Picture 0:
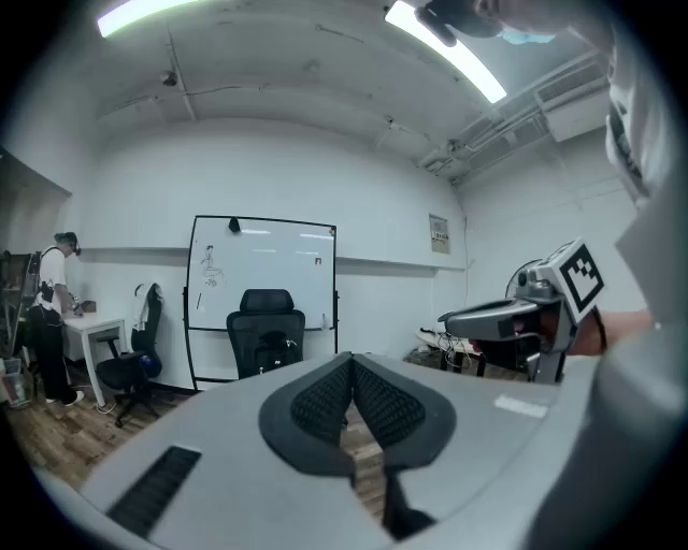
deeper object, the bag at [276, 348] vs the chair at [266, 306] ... The chair.
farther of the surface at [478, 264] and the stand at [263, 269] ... The surface at [478, 264].
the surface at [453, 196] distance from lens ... 2.35 meters.
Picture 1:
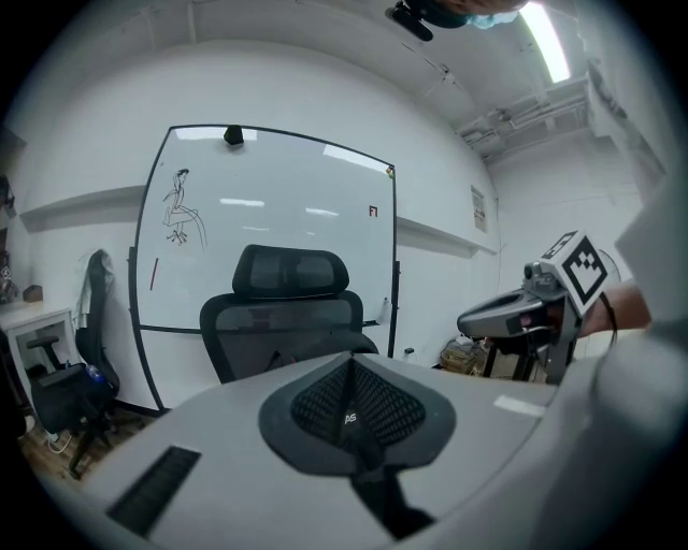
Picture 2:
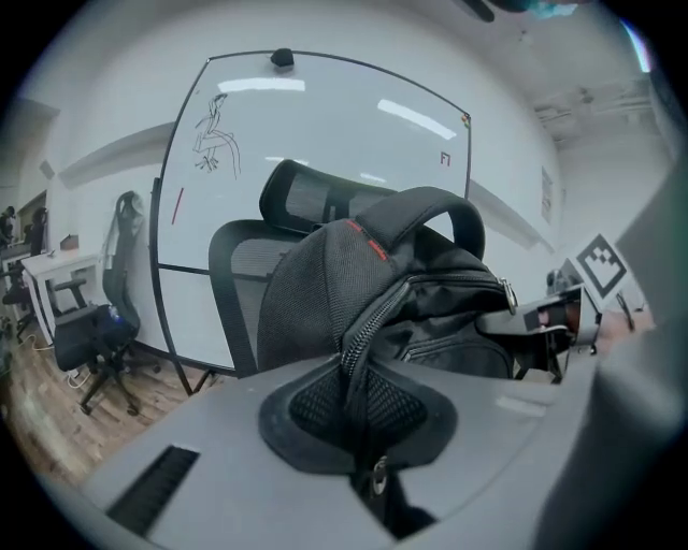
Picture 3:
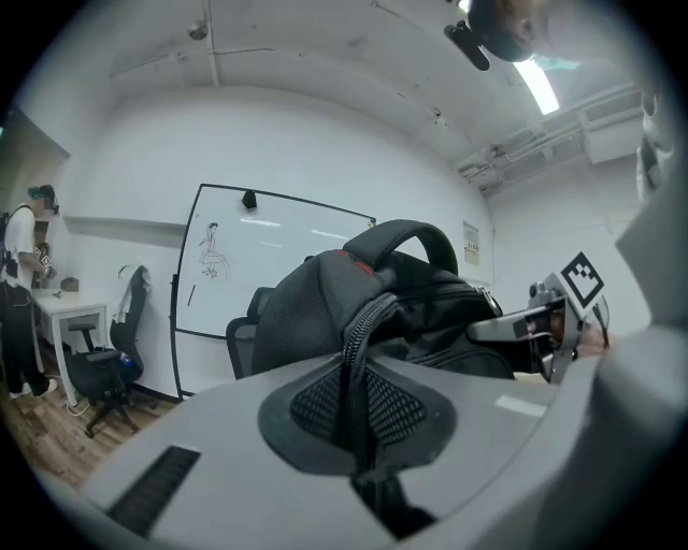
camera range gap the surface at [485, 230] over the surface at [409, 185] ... 0.59 meters.
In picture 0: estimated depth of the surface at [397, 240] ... 1.80 meters.
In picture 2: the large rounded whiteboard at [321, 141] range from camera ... 0.42 meters.
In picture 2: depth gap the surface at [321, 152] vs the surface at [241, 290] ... 0.15 meters.
